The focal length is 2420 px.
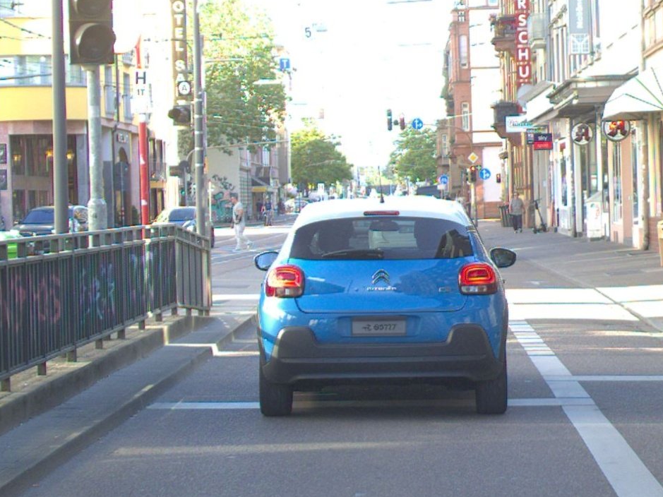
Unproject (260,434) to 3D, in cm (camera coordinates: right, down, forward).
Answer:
(-44, 116, 1516)

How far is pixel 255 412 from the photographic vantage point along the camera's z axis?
54.9 feet

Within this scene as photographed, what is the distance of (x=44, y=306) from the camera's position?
1597 centimetres

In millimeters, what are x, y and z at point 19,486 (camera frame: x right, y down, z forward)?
(-1530, 1158, 11981)

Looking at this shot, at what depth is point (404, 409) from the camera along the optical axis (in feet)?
54.9

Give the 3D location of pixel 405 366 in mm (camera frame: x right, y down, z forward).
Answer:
(480, 757, 15597)

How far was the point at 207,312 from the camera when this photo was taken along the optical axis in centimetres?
2504

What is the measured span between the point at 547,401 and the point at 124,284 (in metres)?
4.31

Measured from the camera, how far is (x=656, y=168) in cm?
5521

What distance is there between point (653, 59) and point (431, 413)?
38.8 metres

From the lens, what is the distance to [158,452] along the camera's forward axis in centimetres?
1426

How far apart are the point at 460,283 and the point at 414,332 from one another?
44 cm

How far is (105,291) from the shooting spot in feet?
61.6

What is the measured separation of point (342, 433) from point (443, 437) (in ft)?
2.21

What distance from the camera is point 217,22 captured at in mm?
30158

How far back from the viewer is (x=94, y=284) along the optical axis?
714 inches

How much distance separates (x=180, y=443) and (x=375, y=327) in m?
1.65
